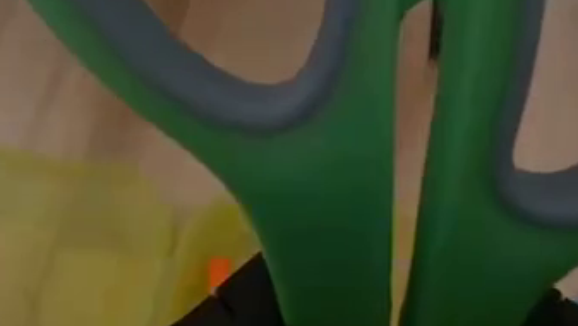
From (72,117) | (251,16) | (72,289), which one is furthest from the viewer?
(251,16)

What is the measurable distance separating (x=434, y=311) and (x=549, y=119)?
234 mm

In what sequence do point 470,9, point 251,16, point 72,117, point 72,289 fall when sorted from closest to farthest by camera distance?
point 470,9 < point 72,289 < point 72,117 < point 251,16

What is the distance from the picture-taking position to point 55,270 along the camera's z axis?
0.769 ft

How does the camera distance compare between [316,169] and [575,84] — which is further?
[575,84]

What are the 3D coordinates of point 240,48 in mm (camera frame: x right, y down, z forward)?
(-24, -57, 279)

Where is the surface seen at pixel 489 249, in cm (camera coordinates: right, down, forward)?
(2.3, 1.0, 6.1)

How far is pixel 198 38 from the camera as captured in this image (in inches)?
11.07

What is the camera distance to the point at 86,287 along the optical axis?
232 millimetres

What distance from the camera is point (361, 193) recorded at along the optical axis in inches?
2.38

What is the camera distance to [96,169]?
253 millimetres

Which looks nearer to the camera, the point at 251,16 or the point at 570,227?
the point at 570,227

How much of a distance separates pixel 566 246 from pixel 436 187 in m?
0.016

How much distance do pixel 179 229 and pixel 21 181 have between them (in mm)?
73

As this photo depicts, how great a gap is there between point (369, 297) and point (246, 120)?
0.027 metres

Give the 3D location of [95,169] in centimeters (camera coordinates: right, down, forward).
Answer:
(-8.6, 0.3, 25.3)

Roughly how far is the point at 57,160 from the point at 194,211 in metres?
0.067

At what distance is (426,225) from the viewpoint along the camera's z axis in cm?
6.3

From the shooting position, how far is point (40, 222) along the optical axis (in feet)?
0.795

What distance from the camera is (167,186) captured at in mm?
250

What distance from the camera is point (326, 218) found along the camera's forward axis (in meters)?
0.062
